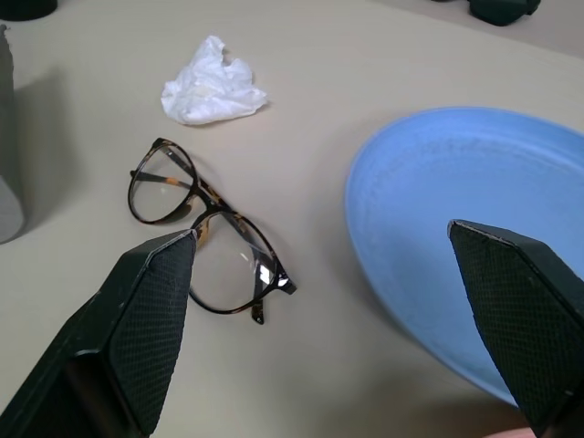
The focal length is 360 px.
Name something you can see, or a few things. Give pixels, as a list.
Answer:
- blue plate (422,225)
- glasses (205,234)

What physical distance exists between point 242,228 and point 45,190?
12.5cm

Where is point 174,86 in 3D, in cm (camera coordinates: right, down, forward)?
(-8.8, -10.2, 27.7)

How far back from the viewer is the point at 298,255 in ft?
0.632

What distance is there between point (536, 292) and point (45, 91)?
0.342 metres

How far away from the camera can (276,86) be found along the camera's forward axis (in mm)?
295

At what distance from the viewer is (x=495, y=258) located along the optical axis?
0.080 metres

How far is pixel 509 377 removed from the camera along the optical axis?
0.075 meters

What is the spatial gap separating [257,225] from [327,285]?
5.3 cm

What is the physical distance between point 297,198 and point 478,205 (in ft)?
0.353

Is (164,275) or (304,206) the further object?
(304,206)

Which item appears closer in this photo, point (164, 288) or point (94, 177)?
point (164, 288)

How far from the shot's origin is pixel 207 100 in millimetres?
266

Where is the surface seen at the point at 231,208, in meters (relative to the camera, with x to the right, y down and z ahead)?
(-0.034, -0.006, 0.213)

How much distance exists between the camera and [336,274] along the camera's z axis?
0.186m

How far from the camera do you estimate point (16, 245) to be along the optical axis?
0.626 ft

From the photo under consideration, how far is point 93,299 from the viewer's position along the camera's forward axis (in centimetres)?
6.3

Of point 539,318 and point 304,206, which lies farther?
point 304,206
